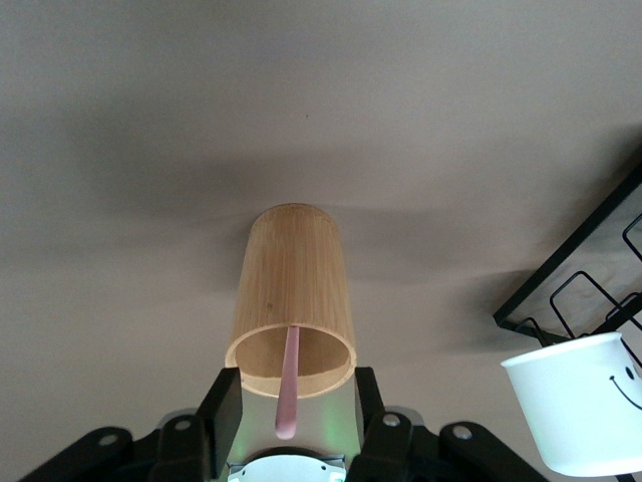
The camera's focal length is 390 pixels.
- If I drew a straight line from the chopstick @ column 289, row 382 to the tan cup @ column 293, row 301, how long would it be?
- 0.071 m
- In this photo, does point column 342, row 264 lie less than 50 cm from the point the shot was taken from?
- yes
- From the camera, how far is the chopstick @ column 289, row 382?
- 0.164 m
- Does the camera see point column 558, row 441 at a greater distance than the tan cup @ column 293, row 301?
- yes
